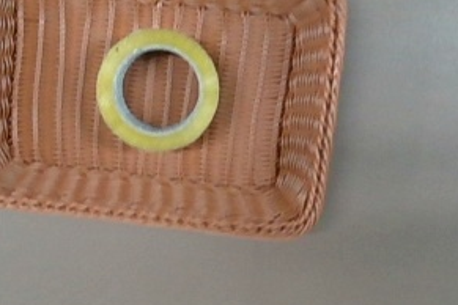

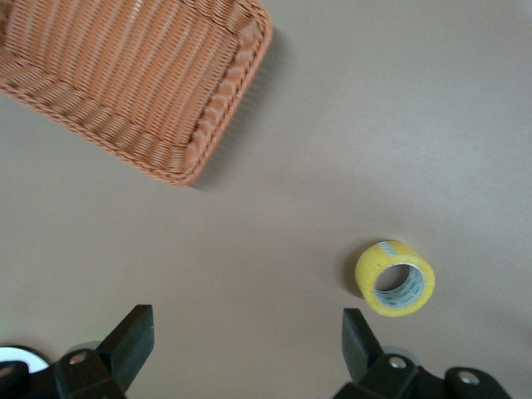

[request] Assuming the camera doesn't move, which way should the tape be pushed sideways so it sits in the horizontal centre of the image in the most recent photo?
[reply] Left
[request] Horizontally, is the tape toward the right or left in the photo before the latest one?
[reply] Left
